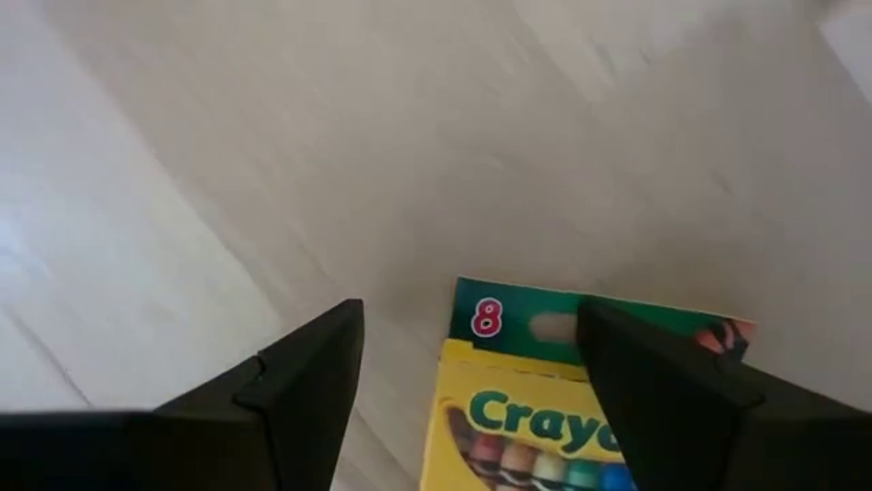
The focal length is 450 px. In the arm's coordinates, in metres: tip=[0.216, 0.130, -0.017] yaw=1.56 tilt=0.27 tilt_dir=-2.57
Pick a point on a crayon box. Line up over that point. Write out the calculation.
Crayon box: pixel (586, 396)
Going straight down, the gripper lands at: (477, 319)
Gap right in the picture ~ 0.025 m
Gap up in the picture ~ -0.015 m
Picture right, in the arm's axes = (cos(yaw), sin(yaw)) = (cos(1.56), sin(1.56)) = (0.011, 1.000)
Picture up, in the arm's axes = (-sin(yaw), cos(yaw)) = (-1.000, 0.011)
Move = gap right * picture right + gap up * picture up = 0.025 * (0.011, 1.000) + (-0.015) * (-1.000, 0.011) = (0.015, 0.025) m
Target = tip + move = (0.216, 0.130) + (0.015, 0.025) = (0.231, 0.155) m
Length of the move = sqrt(0.015**2 + 0.025**2) = 0.029 m
Lined up already (within 0.02 m)? 0.029 >= 0.02, so no
